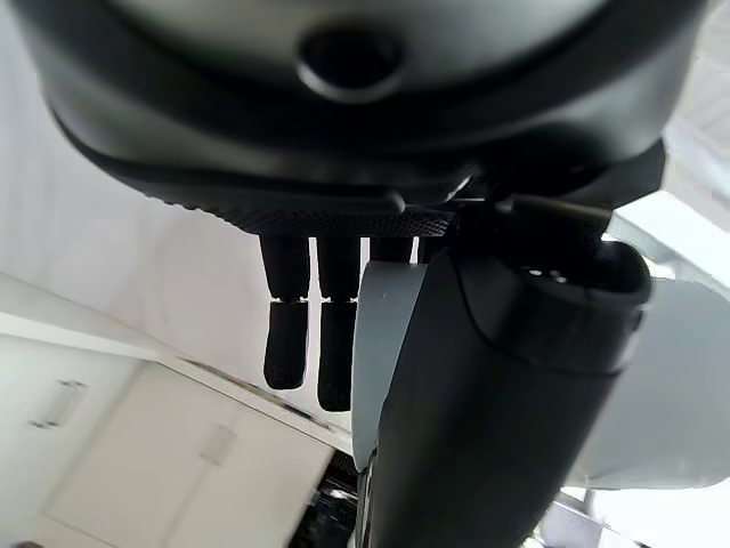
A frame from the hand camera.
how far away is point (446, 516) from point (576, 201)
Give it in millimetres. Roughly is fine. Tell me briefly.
Close to 72 mm.

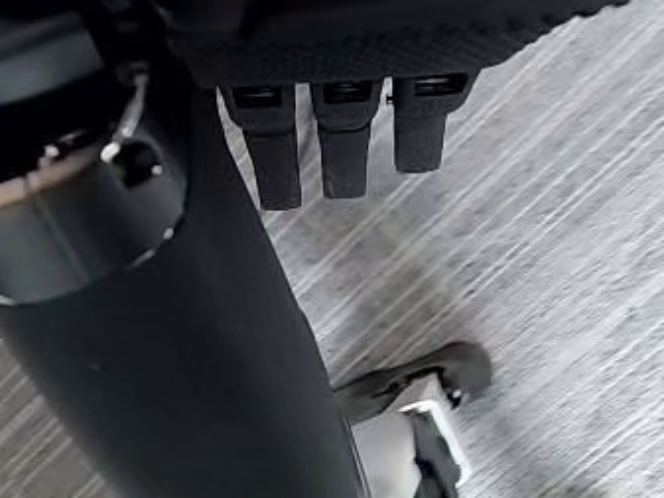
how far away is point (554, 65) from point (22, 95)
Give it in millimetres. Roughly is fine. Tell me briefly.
Close to 578 mm.

